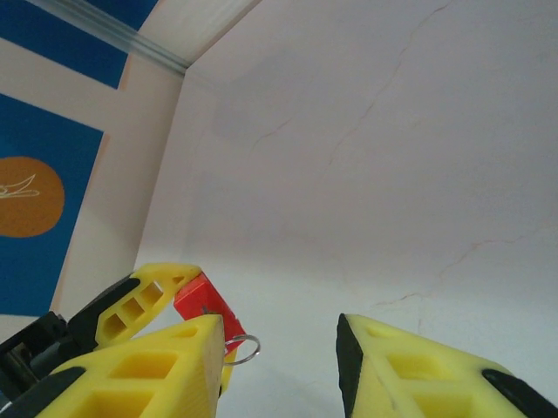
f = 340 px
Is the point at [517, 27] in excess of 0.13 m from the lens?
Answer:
Yep
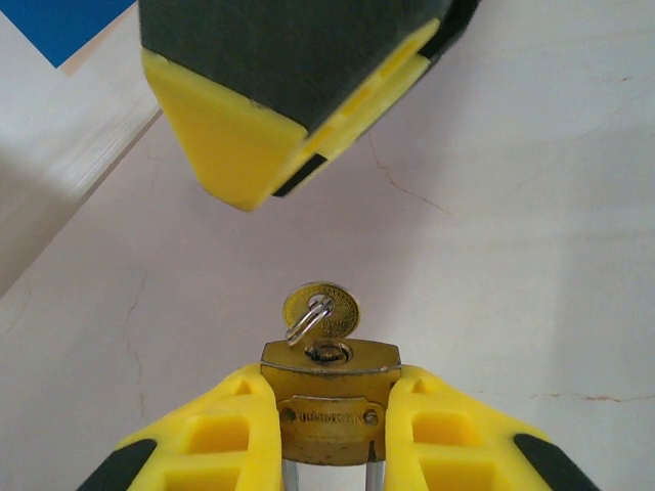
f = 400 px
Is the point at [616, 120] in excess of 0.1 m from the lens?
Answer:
Yep
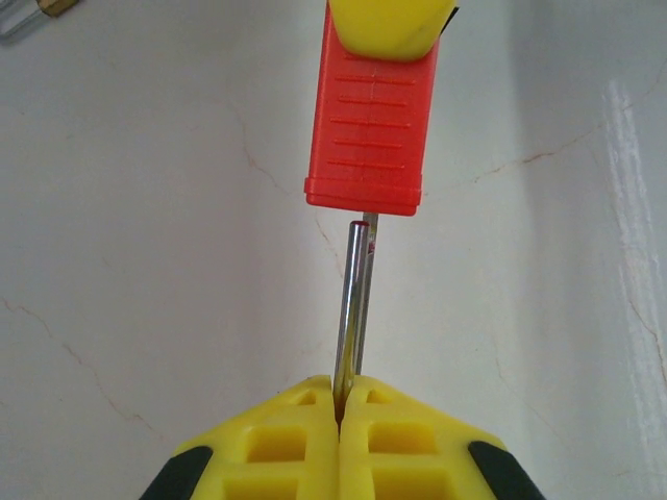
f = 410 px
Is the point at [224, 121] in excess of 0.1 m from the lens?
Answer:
Yep
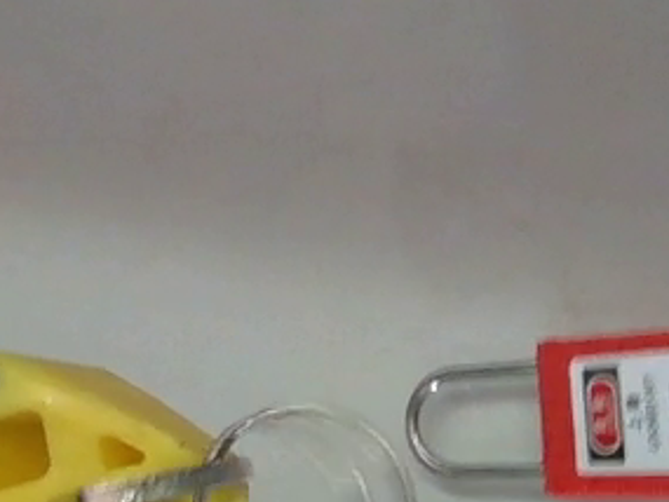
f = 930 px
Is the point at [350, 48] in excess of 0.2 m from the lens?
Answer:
Yep
